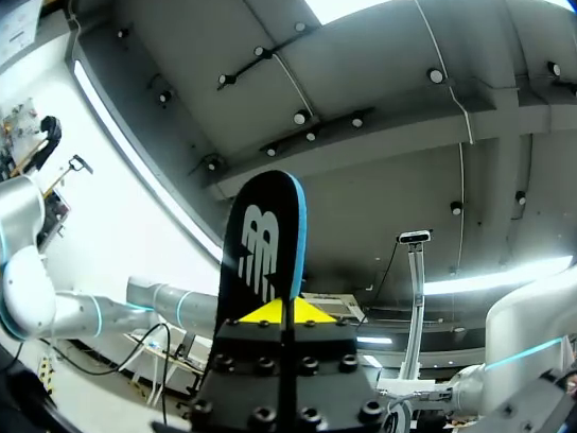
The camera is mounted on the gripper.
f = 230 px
When the spot at <364, 140> and the spot at <119, 193> are compared by camera distance, the farther is the spot at <119, 193>.
The spot at <213, 273> appears at a camera distance of 3.41 m.
As the crow flies, the spot at <119, 193> to the spot at <213, 273> is 1.93 m.
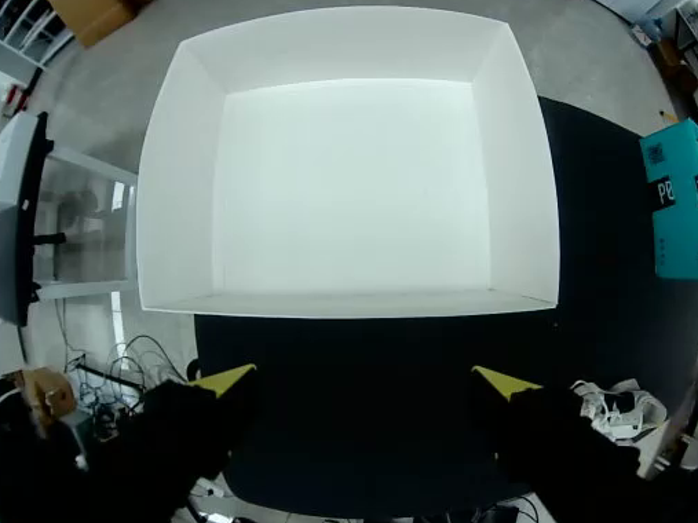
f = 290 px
When the spot at <437, 427> and the white shoebox at pixel <175, 182> are compared by camera distance, the farther is the spot at <437, 427>.
The spot at <471, 92> appears at a camera distance of 0.34 m.
As the crow flies, the spot at <572, 203> to the white shoebox at pixel <175, 182> is 0.53 m.
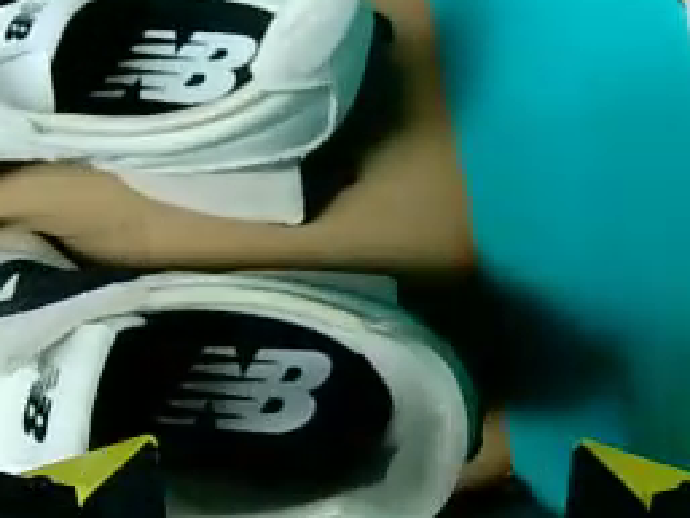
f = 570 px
When the spot at <267, 108> and the spot at <667, 379> are compared by camera distance, the farther is the spot at <267, 108>.
The open teal shoebox at pixel <581, 73> appears at a camera distance of 0.14 m.
As the crow flies, the spot at <371, 167> to the open teal shoebox at pixel <581, 73> is 0.11 m.
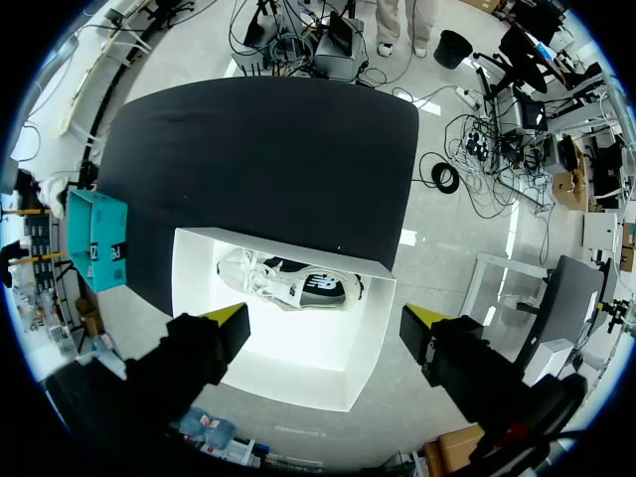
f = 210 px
When the spot at <438, 198> and the white box at pixel <363, 343> are compared by camera distance, the farther is the spot at <438, 198>.
The spot at <404, 246> appears at a camera distance of 1.19 m.
As the crow flies, the white box at pixel <363, 343> to the spot at <404, 246> is 0.92 m.
